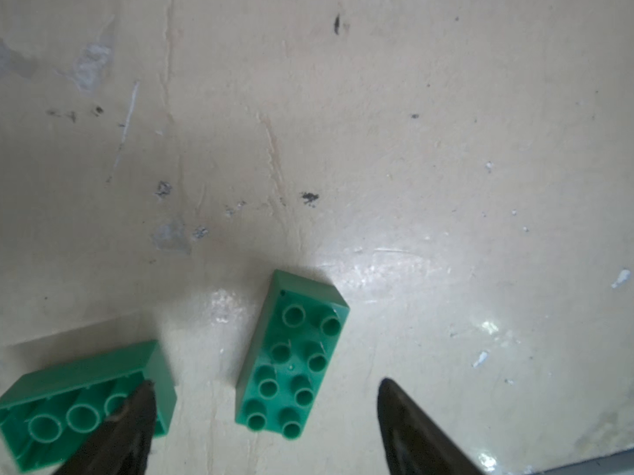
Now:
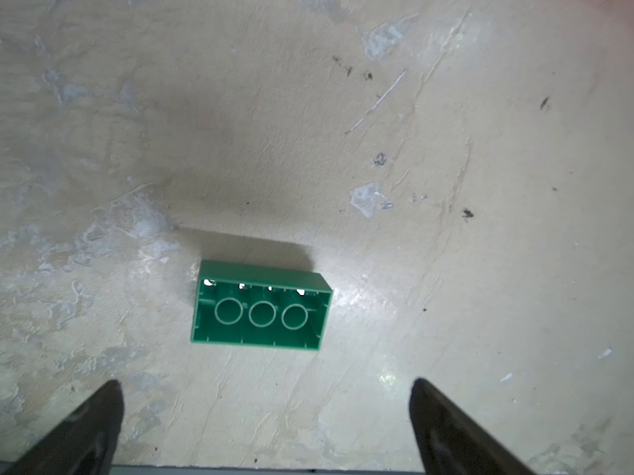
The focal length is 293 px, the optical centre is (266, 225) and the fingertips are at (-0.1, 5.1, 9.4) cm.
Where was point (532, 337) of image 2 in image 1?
[490, 299]
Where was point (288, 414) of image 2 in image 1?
out of view
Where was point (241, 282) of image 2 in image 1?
[49, 394]
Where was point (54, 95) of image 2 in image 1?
out of view
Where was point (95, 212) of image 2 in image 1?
out of view
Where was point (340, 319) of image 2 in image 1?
[218, 371]
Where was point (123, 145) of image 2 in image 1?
out of view
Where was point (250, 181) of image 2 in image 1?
[35, 275]
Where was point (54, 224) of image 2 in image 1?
out of view
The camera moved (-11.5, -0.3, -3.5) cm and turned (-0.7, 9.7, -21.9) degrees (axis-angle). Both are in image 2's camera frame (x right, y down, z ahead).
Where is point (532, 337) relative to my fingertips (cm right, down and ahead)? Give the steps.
Same point in image 1: (490, 299)
Lens distortion: small
Without the rotation = (490, 299) rotated by (0.7, -9.7, 21.9) degrees = (383, 350)
Disparity in x = 383 - 532 = -149 px
Pixels from centre = 383 - 266 = 117 px
Depth = (focal length × move right - pixels from centre × move ahead) / disparity = (293 × (-11.5) - 117 × (-3.5)) / (-149) = (-3369.5 - (-409.5)) / (-149) = -2960 / (-149) = 19.9 cm
Right of the camera ≈ 18.2 cm
Down from the camera ≈ 7.2 cm
From the fingertips = (right, down, depth) - fingertips = (18.2, 7.2, 19.9) - (-0.1, 5.1, 9.4) = (18.3, 2.1, 10.5) cm
Between the fingers? no
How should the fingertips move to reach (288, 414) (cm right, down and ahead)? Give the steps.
Same point in image 1: out of view, so can't triangulate
Depth ≈ 18.5 cm
Right of the camera ≈ 1.4 cm
Down from the camera ≈ 11.2 cm
From the fingertips = (right, down, depth) - fingertips = (1.4, 11.2, 18.5) - (-0.1, 5.1, 9.4) = (1.5, 6.1, 9.1) cm
Between the fingers? no
